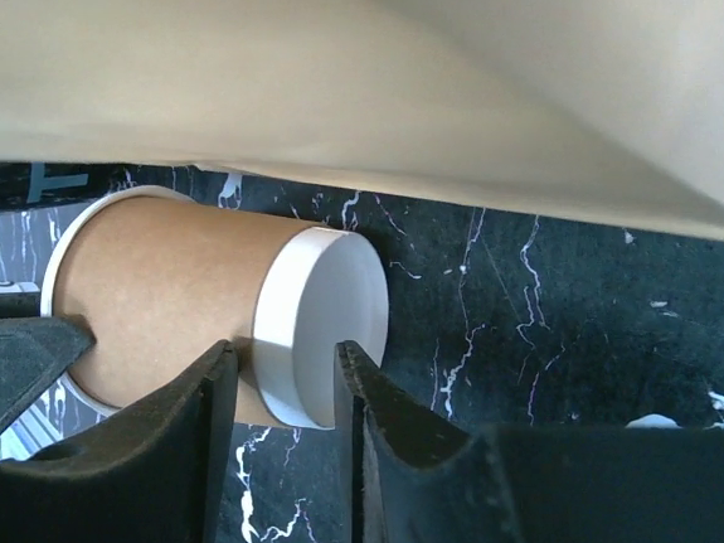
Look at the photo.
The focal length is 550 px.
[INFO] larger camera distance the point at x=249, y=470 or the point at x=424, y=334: the point at x=249, y=470
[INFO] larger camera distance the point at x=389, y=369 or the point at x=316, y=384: the point at x=389, y=369
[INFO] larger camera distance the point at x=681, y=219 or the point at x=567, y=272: the point at x=567, y=272
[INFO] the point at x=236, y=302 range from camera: 153 mm
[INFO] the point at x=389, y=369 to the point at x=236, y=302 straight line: 70 mm
